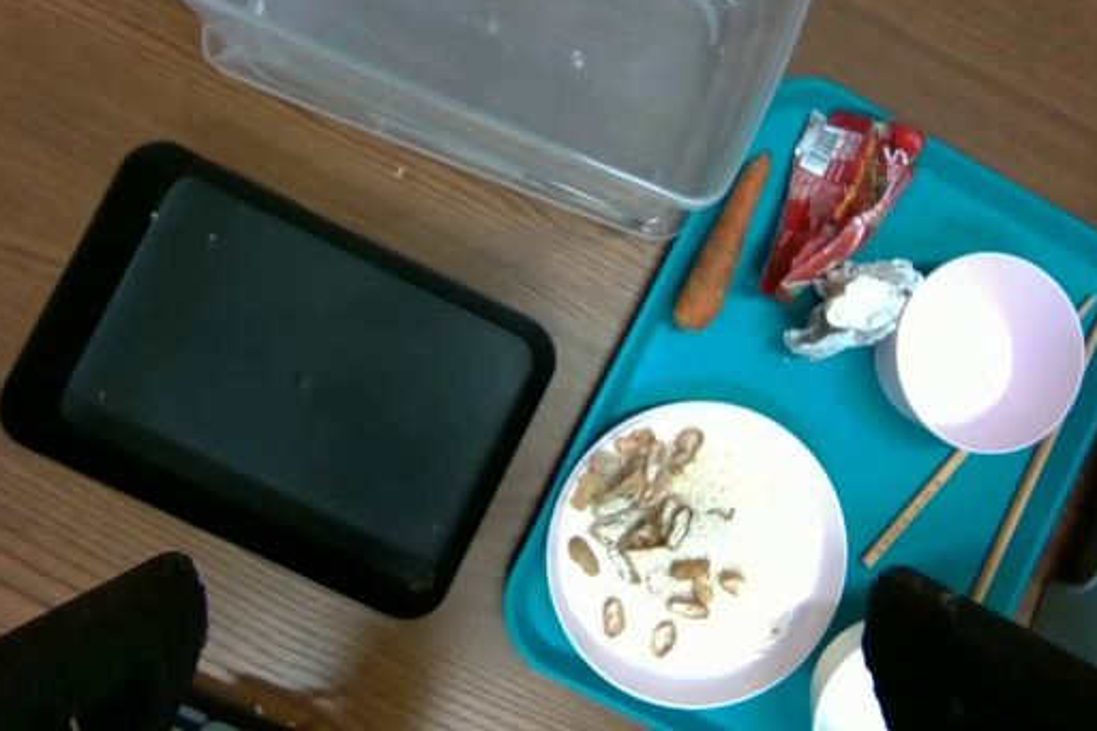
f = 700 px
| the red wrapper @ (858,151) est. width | 5.8 centimetres |
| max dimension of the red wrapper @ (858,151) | 11.7 centimetres |
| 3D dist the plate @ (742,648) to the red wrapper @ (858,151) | 32.2 centimetres |
